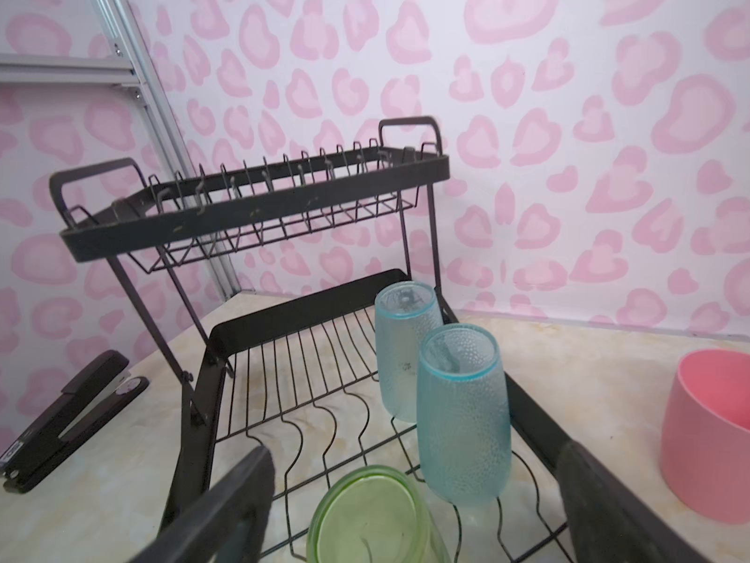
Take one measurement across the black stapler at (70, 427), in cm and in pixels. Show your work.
True size: about 5.5 cm
Edges: (50, 405), (83, 442)
Size in pixels = sqrt((83 - 50)^2 + (442 - 405)^2) = 50 px
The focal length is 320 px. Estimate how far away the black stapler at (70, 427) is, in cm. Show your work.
Depth = focal length * true size / size in pixels = 320 * 5.5 / 50 = 35.2 cm
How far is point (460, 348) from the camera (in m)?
0.228
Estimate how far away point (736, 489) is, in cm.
21.2
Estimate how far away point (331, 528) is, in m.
0.163
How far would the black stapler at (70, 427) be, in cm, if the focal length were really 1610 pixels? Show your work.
Depth = focal length * true size / size in pixels = 1610 * 5.5 / 50 = 177.1 cm
